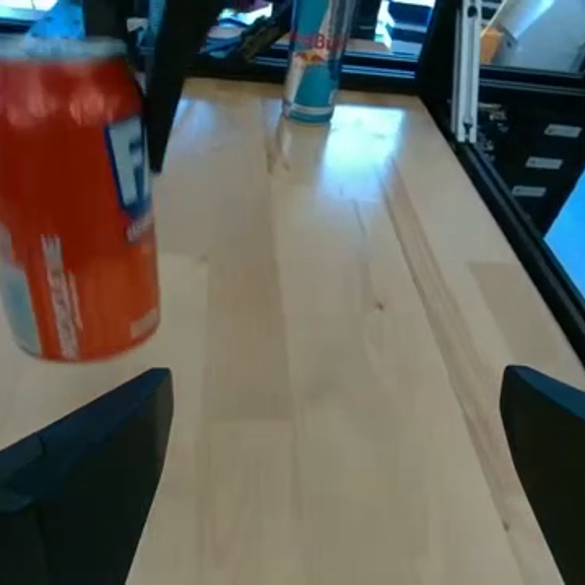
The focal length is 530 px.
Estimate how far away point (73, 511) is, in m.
0.07
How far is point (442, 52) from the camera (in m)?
0.57
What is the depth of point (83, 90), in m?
0.16
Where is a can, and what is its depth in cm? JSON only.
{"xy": [52, 129], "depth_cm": 15.5}
